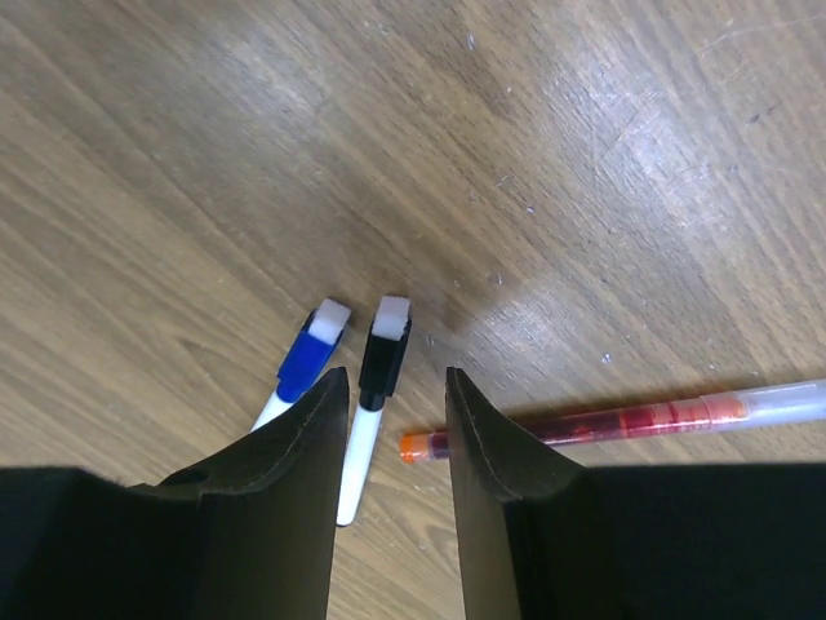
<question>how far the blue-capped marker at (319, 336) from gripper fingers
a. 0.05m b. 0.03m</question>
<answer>b</answer>
